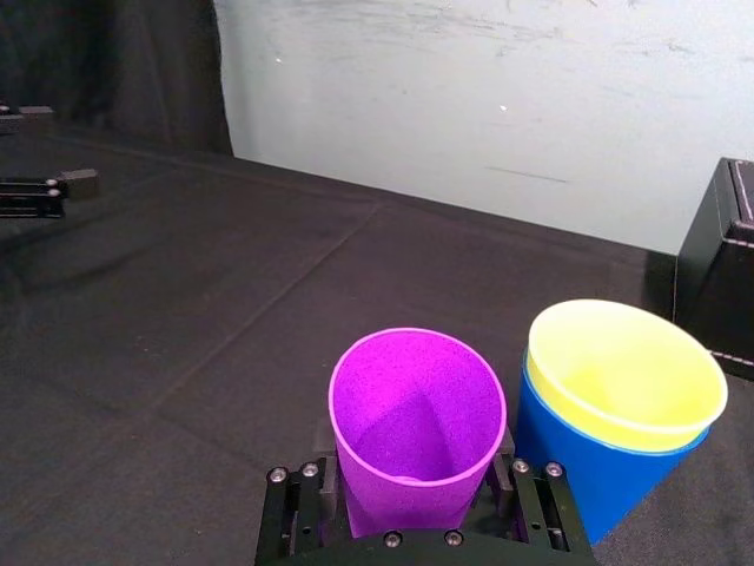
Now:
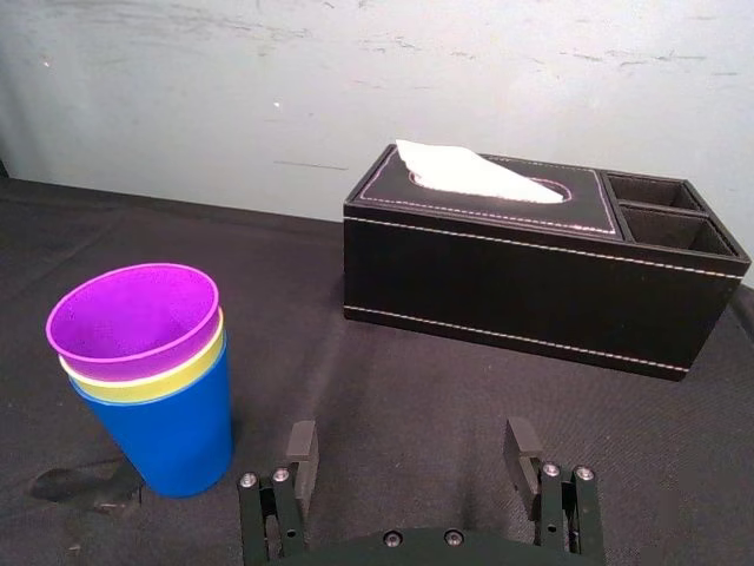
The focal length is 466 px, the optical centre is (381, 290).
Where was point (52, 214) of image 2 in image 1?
[307, 200]
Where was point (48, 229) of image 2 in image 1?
[309, 215]
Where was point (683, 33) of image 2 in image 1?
out of view
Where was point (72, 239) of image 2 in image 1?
[334, 228]
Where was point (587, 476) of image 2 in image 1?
on the gripper
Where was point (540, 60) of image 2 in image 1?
out of view
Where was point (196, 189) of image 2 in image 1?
[394, 188]
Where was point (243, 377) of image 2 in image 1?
hidden
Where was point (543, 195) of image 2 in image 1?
out of view
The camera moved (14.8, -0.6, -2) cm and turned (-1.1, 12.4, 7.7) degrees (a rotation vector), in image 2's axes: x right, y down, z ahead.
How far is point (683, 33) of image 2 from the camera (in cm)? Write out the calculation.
In image 1: out of view, so can't triangulate
Depth by eye ≈ 52.6 cm
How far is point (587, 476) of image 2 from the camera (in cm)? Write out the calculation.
In image 1: it moves with the camera, so can't triangulate
Depth by eye ≈ 14.8 cm
